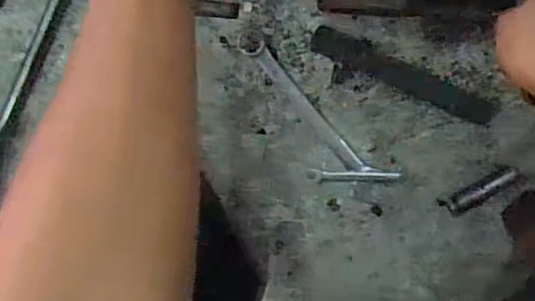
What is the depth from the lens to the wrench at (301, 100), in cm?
59.5
